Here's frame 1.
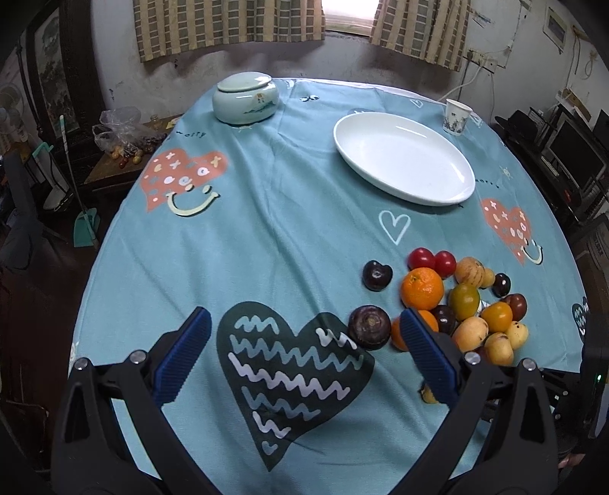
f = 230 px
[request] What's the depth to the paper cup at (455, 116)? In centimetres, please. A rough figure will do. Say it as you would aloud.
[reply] forty-two centimetres
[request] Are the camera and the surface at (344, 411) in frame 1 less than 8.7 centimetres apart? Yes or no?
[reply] no
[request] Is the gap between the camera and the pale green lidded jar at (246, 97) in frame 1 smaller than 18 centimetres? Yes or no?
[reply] no
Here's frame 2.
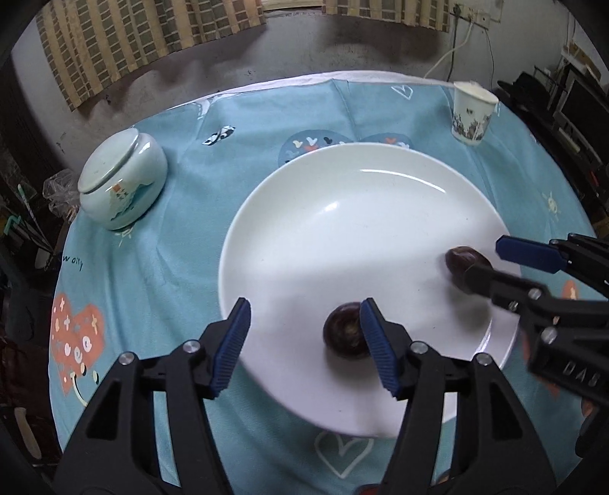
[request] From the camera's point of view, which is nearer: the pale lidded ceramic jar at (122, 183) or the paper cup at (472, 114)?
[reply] the pale lidded ceramic jar
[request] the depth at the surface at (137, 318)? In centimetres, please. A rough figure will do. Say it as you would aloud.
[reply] eighteen centimetres
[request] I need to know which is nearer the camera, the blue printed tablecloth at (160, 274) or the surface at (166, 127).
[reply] the blue printed tablecloth at (160, 274)
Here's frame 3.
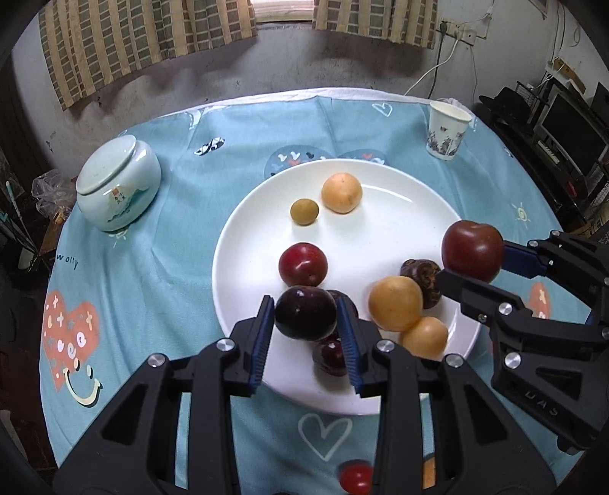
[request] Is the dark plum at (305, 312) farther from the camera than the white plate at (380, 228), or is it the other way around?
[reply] the white plate
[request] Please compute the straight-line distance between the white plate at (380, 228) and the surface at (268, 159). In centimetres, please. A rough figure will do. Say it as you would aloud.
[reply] seventeen centimetres
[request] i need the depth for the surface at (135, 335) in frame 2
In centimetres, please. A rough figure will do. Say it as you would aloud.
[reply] seventeen centimetres
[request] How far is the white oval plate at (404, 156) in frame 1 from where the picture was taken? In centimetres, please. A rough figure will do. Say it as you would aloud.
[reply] thirty-seven centimetres
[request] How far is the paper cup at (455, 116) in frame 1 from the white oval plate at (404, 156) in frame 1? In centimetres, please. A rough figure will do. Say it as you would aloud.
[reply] twenty-five centimetres
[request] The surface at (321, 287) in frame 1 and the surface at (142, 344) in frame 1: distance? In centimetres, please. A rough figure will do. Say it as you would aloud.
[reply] twenty centimetres
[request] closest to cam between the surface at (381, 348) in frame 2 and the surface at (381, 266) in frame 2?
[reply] the surface at (381, 348) in frame 2
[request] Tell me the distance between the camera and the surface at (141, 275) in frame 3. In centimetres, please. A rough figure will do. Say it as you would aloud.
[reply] twenty-one centimetres
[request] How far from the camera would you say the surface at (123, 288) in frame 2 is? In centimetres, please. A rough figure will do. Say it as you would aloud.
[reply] nineteen centimetres
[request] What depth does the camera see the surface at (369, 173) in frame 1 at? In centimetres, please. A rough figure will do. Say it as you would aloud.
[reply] twenty-eight centimetres
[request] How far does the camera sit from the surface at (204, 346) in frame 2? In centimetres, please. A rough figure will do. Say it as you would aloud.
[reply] eight centimetres
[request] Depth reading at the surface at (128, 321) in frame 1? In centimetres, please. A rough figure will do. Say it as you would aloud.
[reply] nineteen centimetres
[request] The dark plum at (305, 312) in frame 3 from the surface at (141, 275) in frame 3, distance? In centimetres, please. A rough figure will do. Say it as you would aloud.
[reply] twenty centimetres
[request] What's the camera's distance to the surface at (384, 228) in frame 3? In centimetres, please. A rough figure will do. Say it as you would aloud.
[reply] twenty-four centimetres
